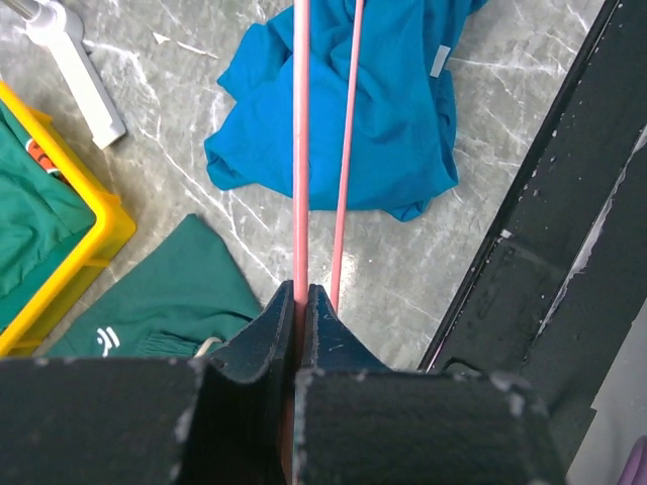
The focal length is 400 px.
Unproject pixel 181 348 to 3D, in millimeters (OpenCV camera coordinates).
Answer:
(-134, 98, 376)

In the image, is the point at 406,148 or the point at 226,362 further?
the point at 406,148

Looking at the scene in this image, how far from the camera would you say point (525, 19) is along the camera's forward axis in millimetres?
355

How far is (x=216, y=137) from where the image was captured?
372mm

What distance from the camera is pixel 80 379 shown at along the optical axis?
3.3 centimetres

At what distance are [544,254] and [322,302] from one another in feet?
0.93

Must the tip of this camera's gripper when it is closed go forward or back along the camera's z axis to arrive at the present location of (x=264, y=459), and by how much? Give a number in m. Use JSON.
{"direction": "back", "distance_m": 0.082}

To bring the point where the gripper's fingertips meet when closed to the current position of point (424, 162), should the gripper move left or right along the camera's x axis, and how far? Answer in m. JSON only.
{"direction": "right", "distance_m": 0.082}

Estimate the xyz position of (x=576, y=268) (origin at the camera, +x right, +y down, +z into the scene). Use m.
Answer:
(0.210, 0.019, 0.323)

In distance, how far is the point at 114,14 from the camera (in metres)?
0.48

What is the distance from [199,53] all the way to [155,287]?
10.38 inches

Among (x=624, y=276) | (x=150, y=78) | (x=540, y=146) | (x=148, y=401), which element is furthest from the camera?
(x=150, y=78)

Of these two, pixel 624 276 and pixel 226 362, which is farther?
pixel 624 276

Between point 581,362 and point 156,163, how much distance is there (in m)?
0.45

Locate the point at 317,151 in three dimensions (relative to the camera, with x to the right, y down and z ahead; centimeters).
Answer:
(-0.3, -7.9, 33.2)

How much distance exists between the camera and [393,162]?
0.30m

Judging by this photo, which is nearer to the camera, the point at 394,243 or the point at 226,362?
the point at 226,362

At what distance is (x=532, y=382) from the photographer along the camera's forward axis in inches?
12.70

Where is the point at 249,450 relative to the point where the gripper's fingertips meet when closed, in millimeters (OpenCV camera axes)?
(-5, 13, -92)

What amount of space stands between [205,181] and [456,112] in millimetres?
260

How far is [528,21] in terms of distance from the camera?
1.161 feet

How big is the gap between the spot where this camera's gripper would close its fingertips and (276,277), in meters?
0.24

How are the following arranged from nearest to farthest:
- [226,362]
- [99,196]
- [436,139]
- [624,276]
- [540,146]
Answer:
[226,362] → [436,139] → [624,276] → [540,146] → [99,196]

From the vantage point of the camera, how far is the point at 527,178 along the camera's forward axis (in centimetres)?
34.2

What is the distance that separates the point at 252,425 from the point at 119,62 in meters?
0.53

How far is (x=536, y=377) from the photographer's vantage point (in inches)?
12.68

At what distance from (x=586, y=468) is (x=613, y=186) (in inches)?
8.92
